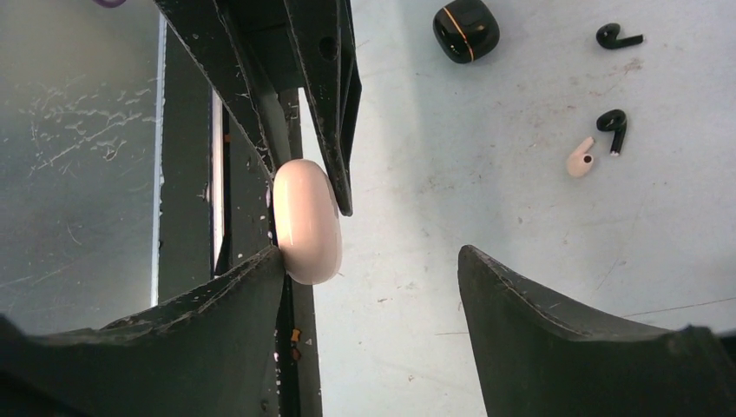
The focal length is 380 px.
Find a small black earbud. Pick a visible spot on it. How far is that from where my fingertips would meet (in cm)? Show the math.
Where the fingertips would meet: pixel (369, 254), depth: about 14.9 cm
Small black earbud: pixel (612, 122), depth: about 25.9 cm
Forward = object depth - fingertip depth = 25.9 - 14.9 = 11.0 cm
Right of the fingertips: about 16.9 cm
Down from the fingertips: about -7.9 cm
Straight-line distance = sqrt(forward^2 + right^2 + down^2) = sqrt(11.0^2 + 16.9^2 + (-7.9)^2) = 21.7 cm
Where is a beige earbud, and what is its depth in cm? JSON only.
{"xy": [581, 158], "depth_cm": 25.2}
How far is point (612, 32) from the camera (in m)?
0.27
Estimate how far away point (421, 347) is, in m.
0.27
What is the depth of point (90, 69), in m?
0.44
